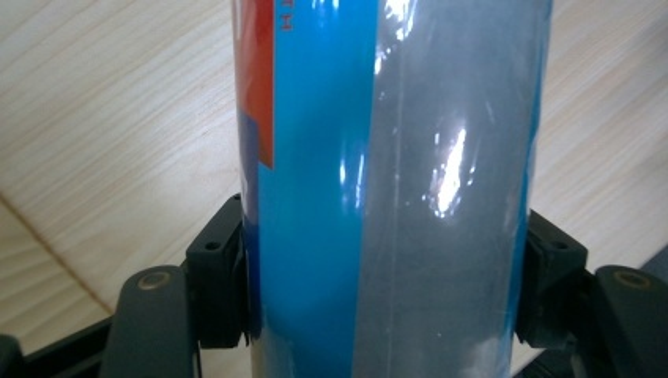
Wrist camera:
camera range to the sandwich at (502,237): No sandwich in view
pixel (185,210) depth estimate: 20.4 cm
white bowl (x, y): No white bowl in view
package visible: Y
